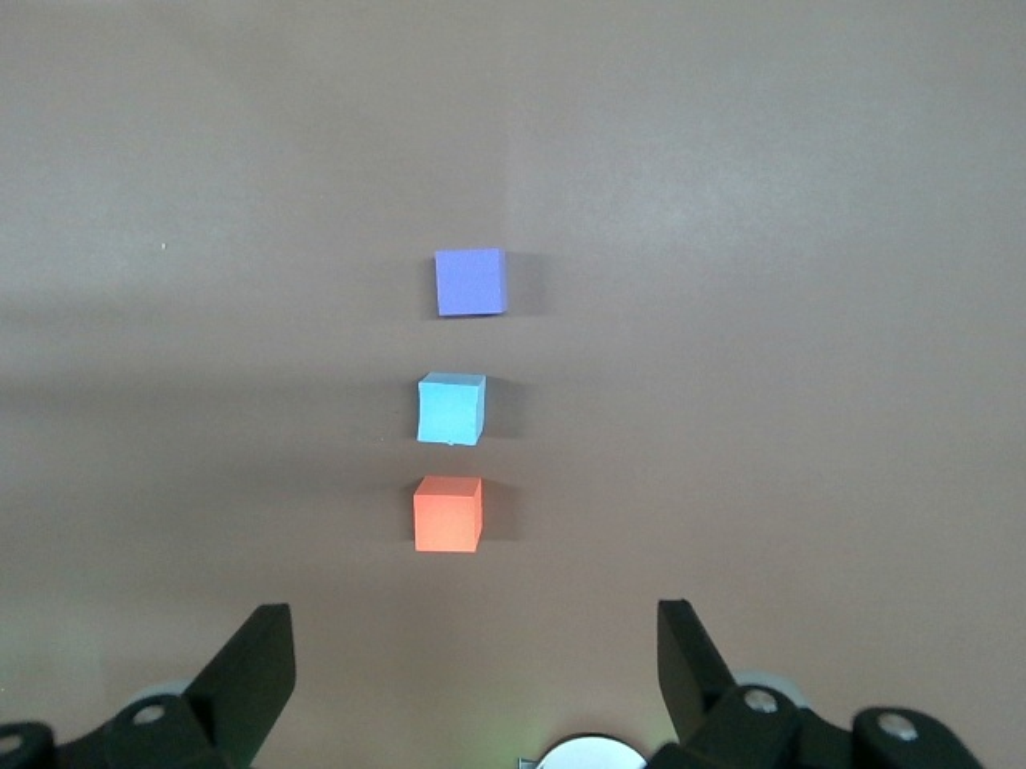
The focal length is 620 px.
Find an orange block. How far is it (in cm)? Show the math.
Position in the image: (446, 503)
Edge pixels: (448, 476), (448, 550)
Apparent size = 550 - 476 = 74 px
Physical size ≈ 7.8 cm
Depth = focal length * physical size / apparent size = 620 * 7.8 / 74 = 65.4 cm
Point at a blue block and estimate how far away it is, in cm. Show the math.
Position in the image: (451, 396)
Edge pixels: (421, 407), (483, 410)
Apparent size = sqrt((483 - 421)^2 + (410 - 407)^2) = 62 px
Physical size ≈ 6.1 cm
Depth = focal length * physical size / apparent size = 620 * 6.1 / 62 = 61.0 cm
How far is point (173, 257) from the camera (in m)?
0.662
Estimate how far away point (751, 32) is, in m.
0.572
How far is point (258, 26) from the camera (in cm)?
61.1
